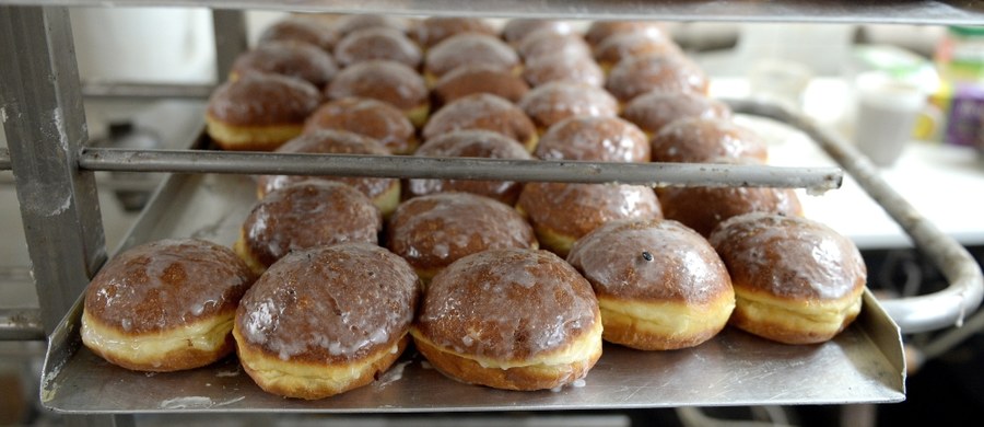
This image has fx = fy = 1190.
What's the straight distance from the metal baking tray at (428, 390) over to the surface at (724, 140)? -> It's about 30.7 centimetres.
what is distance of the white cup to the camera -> 120.1 centimetres from the camera.
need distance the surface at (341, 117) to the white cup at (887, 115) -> I get 62.6 centimetres.
